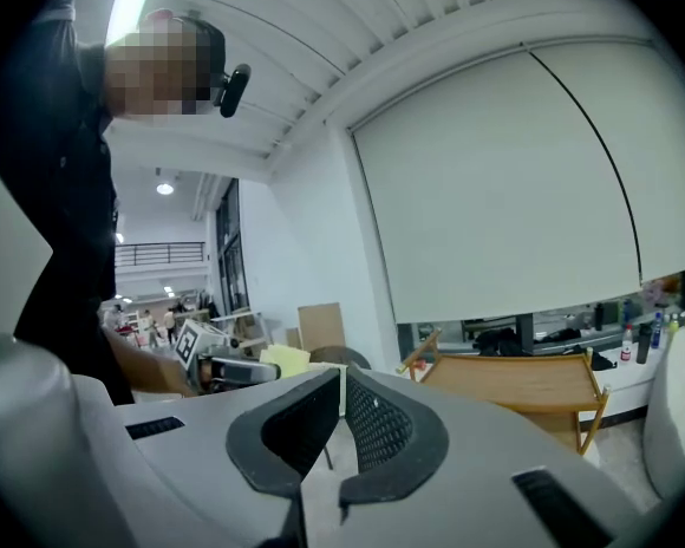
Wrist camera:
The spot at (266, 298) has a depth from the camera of 2.318 meters.
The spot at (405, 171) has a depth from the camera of 1.194 meters.
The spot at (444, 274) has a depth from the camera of 1.064 meters.
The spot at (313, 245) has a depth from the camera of 1.597 meters.
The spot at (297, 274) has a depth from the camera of 1.793 meters.
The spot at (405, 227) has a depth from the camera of 1.229 meters.
